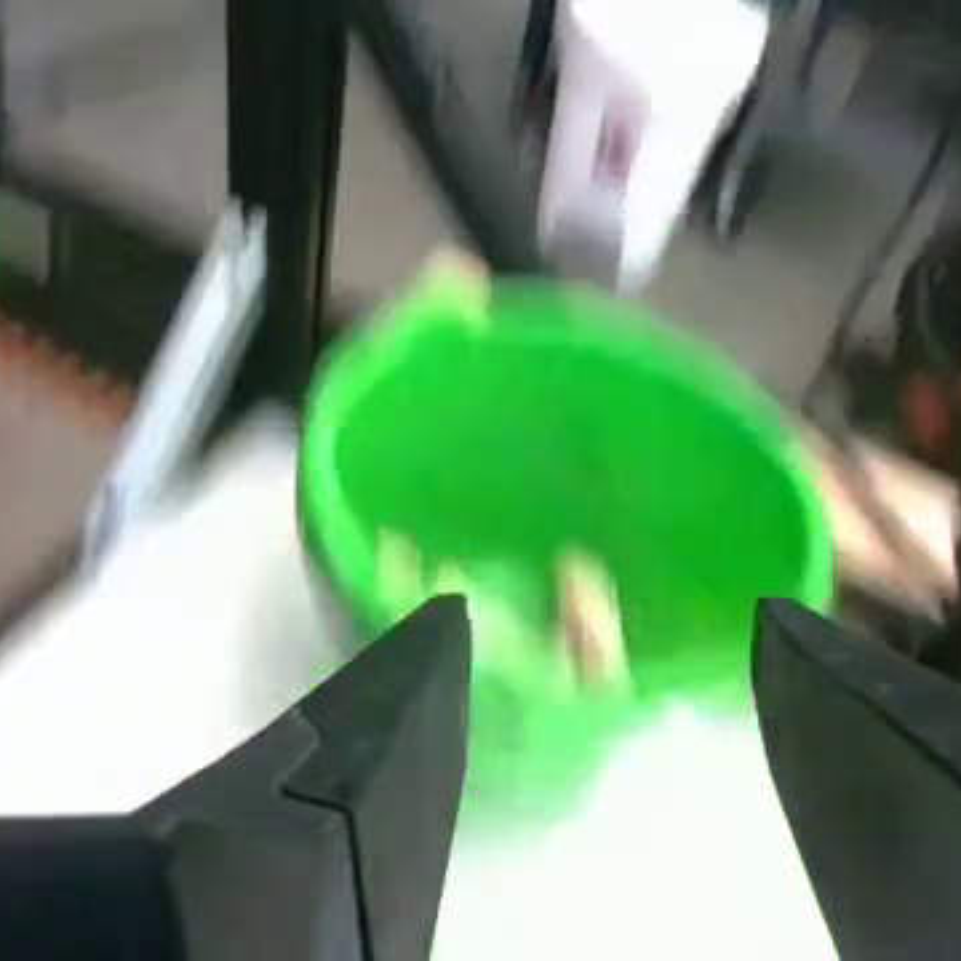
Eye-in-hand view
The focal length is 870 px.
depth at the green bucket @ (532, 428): 32 cm
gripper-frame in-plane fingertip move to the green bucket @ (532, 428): left by 1 cm, down by 4 cm
